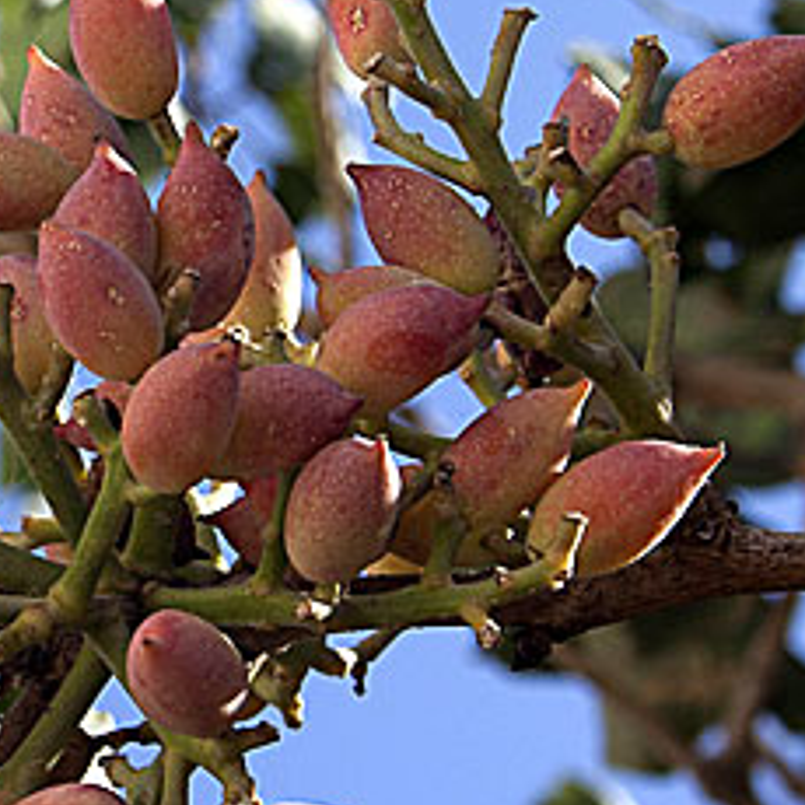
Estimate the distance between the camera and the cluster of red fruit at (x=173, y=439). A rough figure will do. Roughly 360 mm from the viewpoint.
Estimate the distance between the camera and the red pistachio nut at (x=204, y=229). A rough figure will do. Roughly 387 mm.
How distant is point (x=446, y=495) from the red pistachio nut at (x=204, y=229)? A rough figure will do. Around 42 mm.
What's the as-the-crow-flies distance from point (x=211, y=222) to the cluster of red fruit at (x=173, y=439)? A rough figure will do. Roughly 36 mm in a straight line.
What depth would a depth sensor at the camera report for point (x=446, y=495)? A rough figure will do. Its depth is about 374 mm.
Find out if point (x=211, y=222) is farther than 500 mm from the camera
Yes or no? No.
